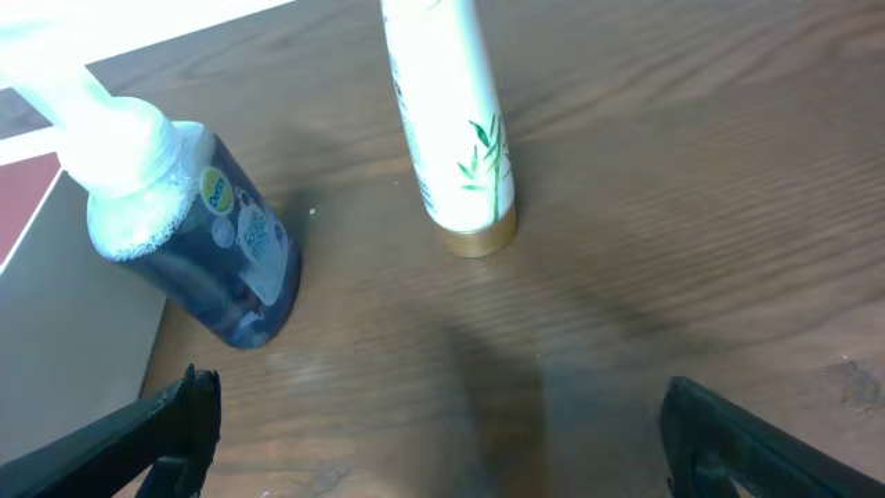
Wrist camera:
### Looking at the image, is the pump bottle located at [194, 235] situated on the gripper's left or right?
left

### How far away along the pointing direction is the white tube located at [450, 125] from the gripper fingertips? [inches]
4.5 inches

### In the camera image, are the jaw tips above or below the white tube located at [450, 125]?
below

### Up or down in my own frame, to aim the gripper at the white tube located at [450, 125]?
up

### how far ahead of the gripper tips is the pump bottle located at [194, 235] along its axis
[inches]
4.1 inches

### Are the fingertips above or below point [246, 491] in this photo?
above

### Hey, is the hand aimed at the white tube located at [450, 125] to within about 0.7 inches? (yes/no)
no

